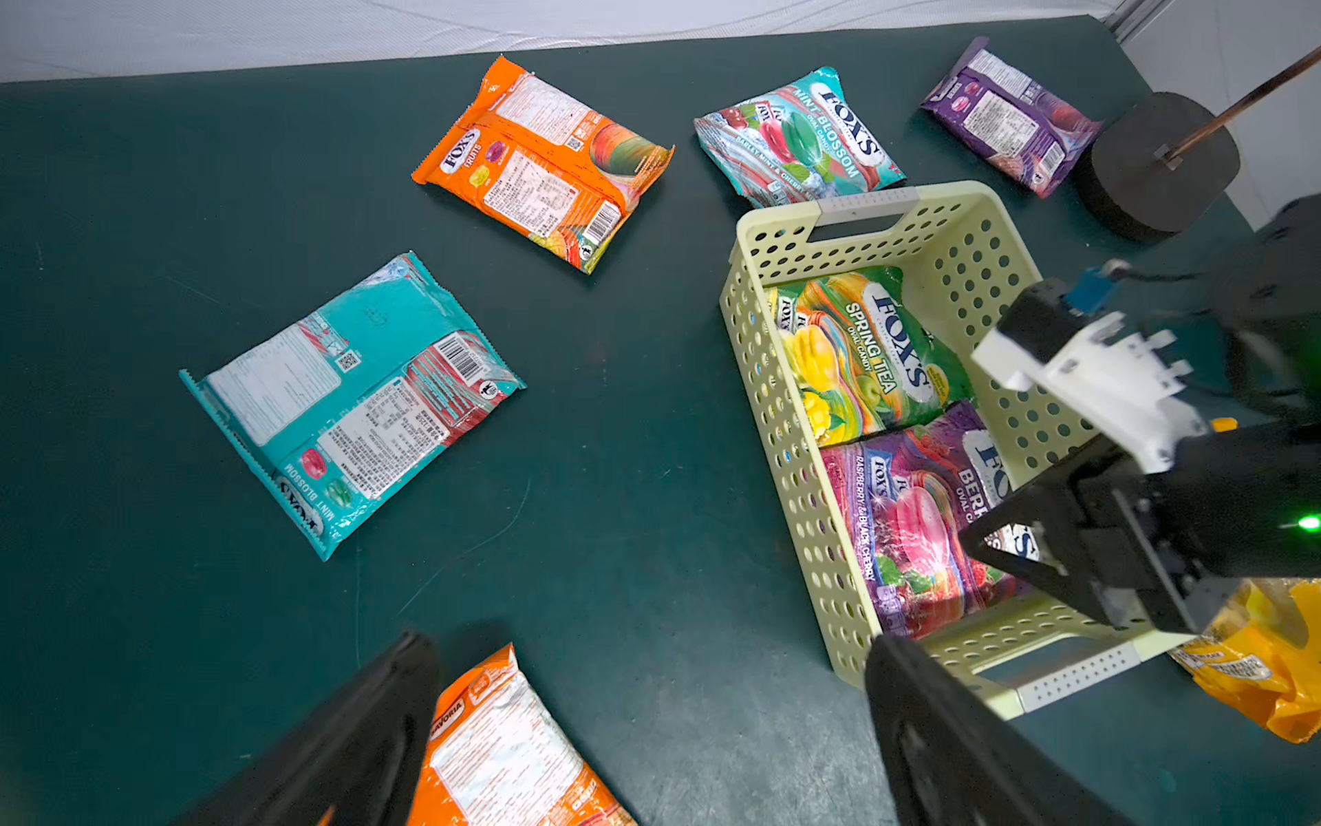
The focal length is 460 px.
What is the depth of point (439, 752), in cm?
23.8
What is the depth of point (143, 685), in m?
0.250
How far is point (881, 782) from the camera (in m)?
0.283
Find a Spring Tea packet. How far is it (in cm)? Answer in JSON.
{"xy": [865, 352], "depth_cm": 34.7}
